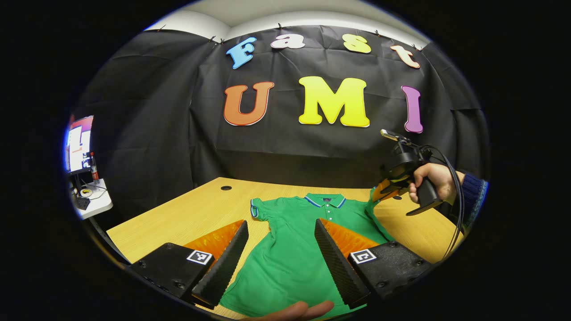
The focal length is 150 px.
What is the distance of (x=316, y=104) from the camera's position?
623mm

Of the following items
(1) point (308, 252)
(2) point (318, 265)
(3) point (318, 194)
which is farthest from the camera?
(3) point (318, 194)

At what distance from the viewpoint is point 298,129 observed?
66.0 centimetres

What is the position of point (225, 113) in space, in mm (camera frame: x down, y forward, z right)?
(-337, 716, -332)

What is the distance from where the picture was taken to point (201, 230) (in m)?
0.305

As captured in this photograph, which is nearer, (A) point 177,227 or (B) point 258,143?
(A) point 177,227

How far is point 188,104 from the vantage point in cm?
70.1

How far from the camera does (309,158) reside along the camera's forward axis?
26.19 inches

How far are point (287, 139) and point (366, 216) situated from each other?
0.509 m

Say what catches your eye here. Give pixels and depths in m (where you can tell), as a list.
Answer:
- wooden table (178, 218): 0.326 m
- green polo shirt (290, 250): 0.264 m
- monitor (79, 142)

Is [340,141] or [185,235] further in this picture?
[340,141]

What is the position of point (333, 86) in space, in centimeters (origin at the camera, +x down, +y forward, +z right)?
(-45.1, 58.5, 25.0)

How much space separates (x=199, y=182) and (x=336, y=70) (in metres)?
1.119

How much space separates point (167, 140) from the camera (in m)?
0.634

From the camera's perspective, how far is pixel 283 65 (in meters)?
0.632

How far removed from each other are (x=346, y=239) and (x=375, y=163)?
26.21 inches

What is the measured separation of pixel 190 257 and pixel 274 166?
0.654 metres

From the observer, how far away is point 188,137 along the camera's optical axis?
2.483 feet
